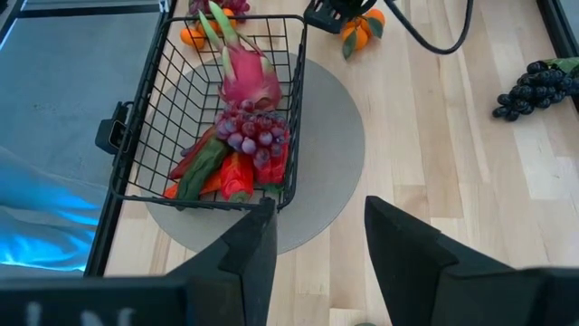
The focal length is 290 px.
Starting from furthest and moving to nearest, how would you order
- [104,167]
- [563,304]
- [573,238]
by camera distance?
[104,167]
[573,238]
[563,304]

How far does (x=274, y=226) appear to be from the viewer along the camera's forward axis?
3.88 inches

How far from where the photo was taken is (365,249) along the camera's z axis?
405 mm

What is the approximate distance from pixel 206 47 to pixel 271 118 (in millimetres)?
298

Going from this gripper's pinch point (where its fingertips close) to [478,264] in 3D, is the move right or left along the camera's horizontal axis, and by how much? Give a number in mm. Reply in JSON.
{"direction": "right", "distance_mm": 29}

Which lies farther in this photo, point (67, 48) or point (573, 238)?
point (67, 48)

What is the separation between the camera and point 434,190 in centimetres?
42.7

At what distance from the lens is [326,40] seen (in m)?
0.556

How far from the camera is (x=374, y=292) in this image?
38.3 centimetres

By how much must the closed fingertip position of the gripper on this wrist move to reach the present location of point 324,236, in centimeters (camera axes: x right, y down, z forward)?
(4.1, 8.8, 30.8)

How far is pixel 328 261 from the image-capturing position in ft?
1.325

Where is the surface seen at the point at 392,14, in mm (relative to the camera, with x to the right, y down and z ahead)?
(203, -287, 566)

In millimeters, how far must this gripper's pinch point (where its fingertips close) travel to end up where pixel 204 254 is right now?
53

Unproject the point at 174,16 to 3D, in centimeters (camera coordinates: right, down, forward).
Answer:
(-24.6, -31.4, 62.9)

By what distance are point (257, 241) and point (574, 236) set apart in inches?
19.83

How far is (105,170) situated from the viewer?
1.413 meters

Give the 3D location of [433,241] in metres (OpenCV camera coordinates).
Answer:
(0.035, 0.019, 0.070)

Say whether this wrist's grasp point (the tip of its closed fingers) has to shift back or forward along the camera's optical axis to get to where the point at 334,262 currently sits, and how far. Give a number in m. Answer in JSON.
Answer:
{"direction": "forward", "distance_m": 0.293}

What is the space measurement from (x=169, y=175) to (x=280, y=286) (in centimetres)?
23.3

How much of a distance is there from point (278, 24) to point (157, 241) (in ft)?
1.494

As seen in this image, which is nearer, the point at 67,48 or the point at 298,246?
the point at 298,246

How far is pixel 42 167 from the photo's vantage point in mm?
1447

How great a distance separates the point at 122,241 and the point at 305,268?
281mm

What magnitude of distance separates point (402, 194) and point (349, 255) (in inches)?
4.69

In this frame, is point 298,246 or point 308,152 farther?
point 308,152

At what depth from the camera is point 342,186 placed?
44.3 centimetres

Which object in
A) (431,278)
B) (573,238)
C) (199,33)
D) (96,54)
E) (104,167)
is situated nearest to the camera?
(431,278)
